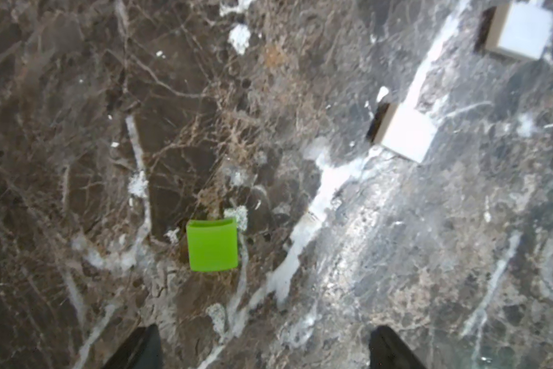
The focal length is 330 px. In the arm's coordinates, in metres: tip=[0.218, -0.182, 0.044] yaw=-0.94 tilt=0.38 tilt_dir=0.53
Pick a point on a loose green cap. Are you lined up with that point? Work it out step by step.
Loose green cap: at (211, 245)
Going straight down, the gripper lands at: (259, 285)
Error right in the image ≈ -0.017 m
Error up in the image ≈ 0.019 m
Image right, in the arm's axes = (cos(yaw), sin(yaw)) = (cos(-0.94), sin(-0.94)) = (0.590, -0.808)
Image up, in the arm's axes = (-sin(yaw), cos(yaw)) = (0.808, 0.590)
Move = error right × image right + error up × image up = -0.017 × (0.590, -0.808) + 0.019 × (0.808, 0.590) = (0.005, 0.025) m
Target = tip + move = (0.218, -0.182) + (0.005, 0.025) = (0.223, -0.157) m
Length of the move = √(0.005² + 0.025²) = 0.025 m
Lined up (within 0.02 m)? 0.025 ≥ 0.02, so no
